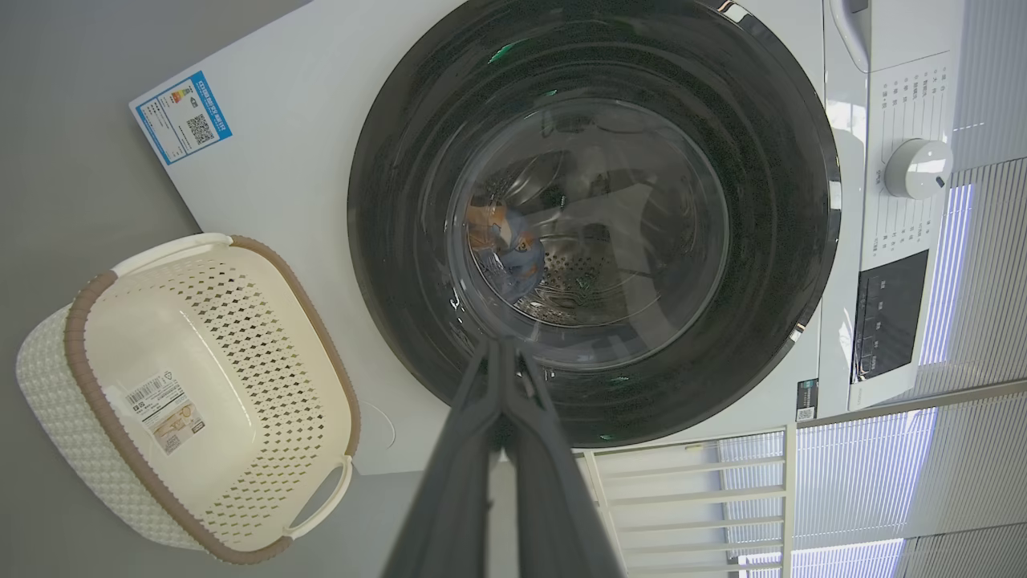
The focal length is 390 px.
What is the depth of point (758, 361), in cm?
38.1
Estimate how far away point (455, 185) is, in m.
0.395
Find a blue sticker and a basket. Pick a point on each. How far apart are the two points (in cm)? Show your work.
Blue sticker: pixel (180, 115), depth ≈ 40.5 cm
Basket: pixel (183, 382), depth ≈ 41.8 cm
Offset across the image ≈ 29.1 cm
Depth offset = 41.8 - 40.5 = 1.3 cm
Straight-line distance = sqrt(offset across the image^2 + depth offset^2) = sqrt(29.1^2 + 1.3^2) = 29.1 cm
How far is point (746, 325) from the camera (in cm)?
38.0
